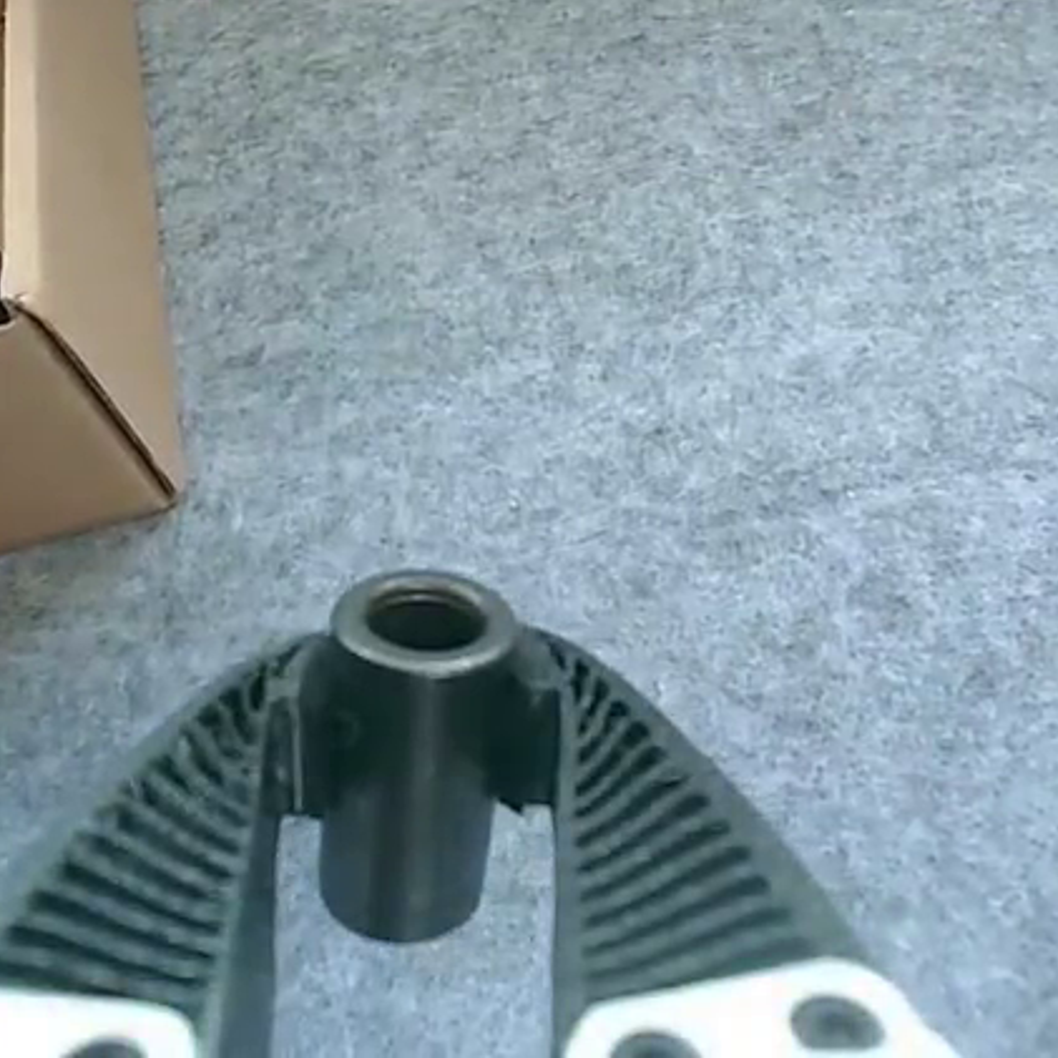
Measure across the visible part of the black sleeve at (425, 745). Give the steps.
Real size ≈ 4.1 cm
Opposite edges: (425, 571), (425, 938)
Apparent size = 938 - 571 = 367 px
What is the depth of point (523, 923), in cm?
18.6
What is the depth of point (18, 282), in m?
0.182
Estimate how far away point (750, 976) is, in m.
0.080
